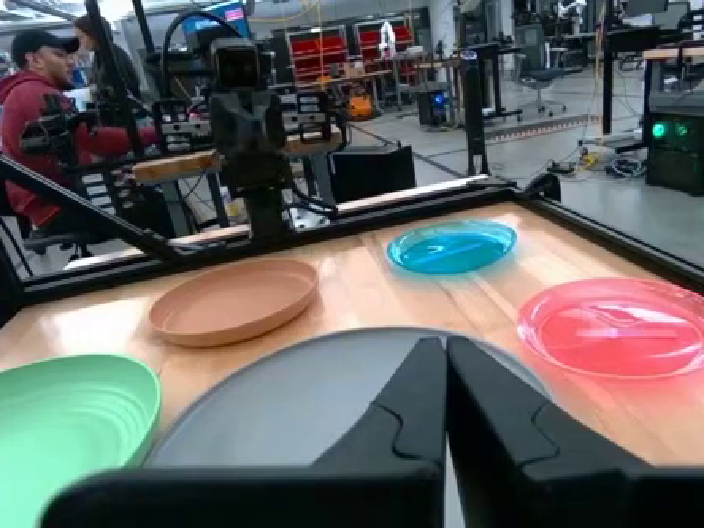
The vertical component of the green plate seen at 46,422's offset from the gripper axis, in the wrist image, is 201 mm down.
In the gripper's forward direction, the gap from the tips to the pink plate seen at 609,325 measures 299 mm.
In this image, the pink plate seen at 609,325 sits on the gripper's right.
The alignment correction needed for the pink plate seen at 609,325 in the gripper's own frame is 174 mm right and 128 mm down.
